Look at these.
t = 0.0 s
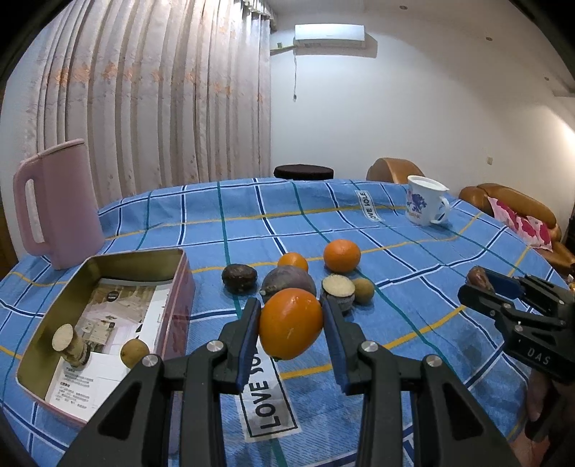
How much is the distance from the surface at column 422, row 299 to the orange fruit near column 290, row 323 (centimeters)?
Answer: 19.5
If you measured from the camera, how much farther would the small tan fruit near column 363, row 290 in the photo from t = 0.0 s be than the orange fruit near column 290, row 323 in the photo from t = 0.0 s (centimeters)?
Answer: 11.3
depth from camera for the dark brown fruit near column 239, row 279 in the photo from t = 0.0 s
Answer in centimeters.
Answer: 22.4
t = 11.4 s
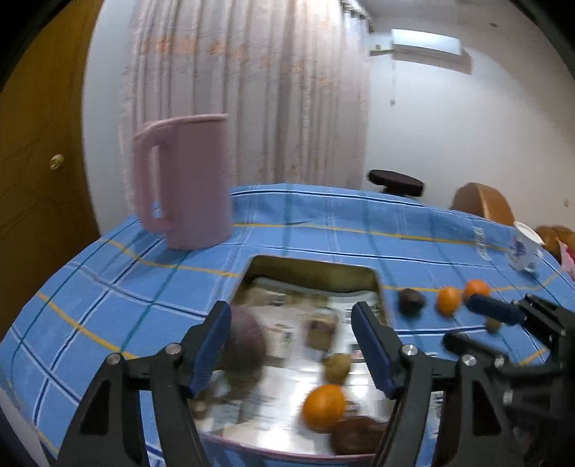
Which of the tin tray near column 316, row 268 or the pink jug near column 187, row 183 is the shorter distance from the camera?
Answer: tin tray
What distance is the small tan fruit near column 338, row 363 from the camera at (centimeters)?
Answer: 16.2
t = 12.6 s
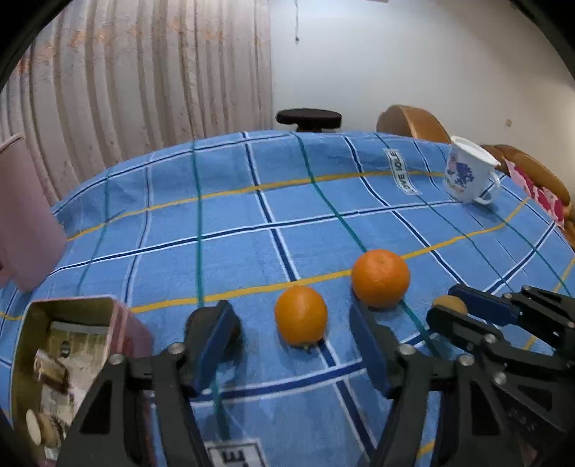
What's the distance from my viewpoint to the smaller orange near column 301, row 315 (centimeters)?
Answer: 12.9
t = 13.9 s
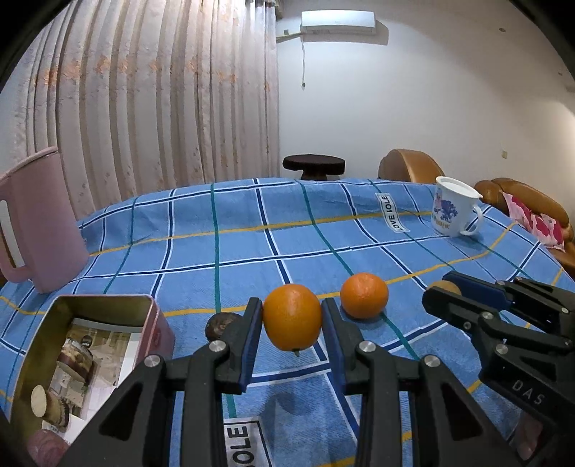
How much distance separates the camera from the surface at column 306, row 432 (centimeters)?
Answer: 10.8
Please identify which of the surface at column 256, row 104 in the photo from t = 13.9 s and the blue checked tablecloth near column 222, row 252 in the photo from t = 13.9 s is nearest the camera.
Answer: blue checked tablecloth near column 222, row 252 in the photo from t = 13.9 s
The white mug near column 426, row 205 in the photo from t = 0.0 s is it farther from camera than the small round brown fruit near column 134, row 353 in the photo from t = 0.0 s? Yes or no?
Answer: yes
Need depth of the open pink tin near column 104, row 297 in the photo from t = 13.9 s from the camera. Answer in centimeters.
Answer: 14.7
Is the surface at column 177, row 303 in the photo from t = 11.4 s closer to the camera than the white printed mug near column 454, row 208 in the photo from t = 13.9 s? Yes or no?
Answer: yes
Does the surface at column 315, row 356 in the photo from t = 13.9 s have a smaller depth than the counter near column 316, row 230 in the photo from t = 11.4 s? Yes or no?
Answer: yes
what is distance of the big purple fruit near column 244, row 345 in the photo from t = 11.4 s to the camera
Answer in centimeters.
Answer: 13.9
